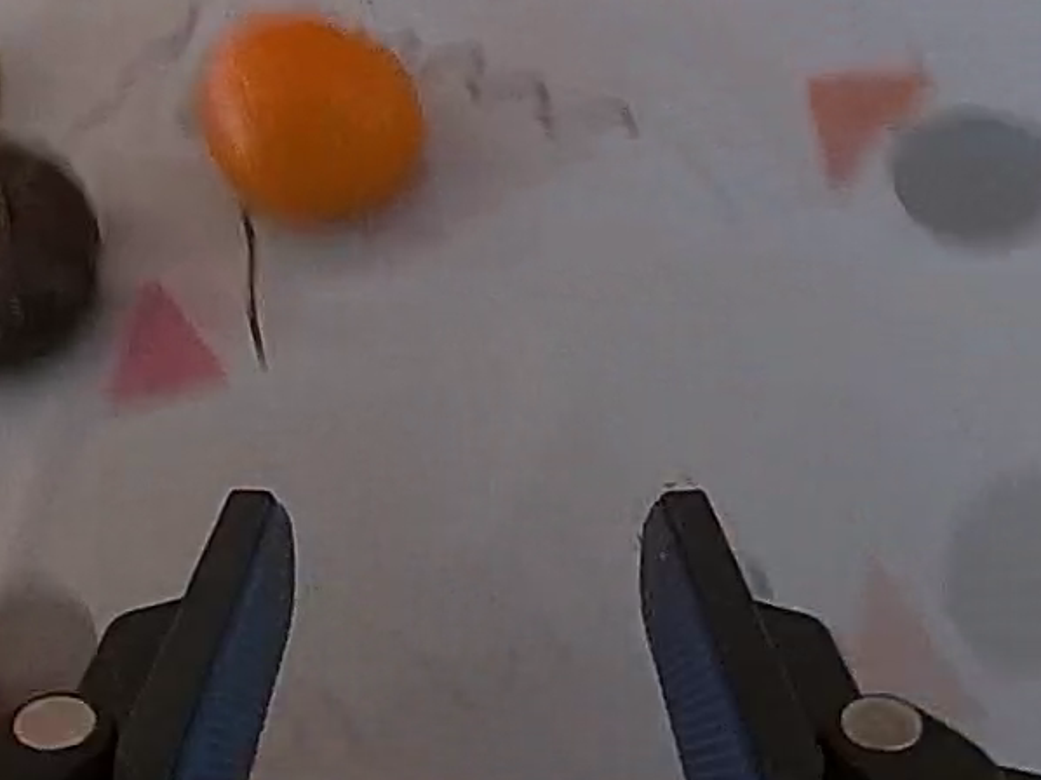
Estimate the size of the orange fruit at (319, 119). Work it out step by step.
Real span ≈ 3.9 cm
Opposite edges: (201, 119), (423, 119)
Span in the image = 423 - 201 = 222 px
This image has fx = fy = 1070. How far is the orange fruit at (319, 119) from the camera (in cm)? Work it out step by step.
Depth = focal length · real span / span in the image = 1070 · 3.9 / 222 = 18.8 cm
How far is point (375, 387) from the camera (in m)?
0.182
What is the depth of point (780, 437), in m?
0.161
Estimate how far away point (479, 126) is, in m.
0.207
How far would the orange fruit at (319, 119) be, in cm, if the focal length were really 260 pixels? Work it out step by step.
Depth = focal length · real span / span in the image = 260 · 3.9 / 222 = 4.6 cm
